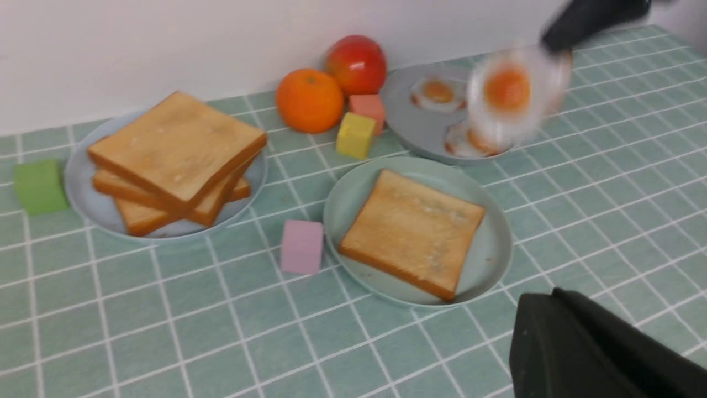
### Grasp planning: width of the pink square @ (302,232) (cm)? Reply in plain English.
I'd estimate 3.7 centimetres.

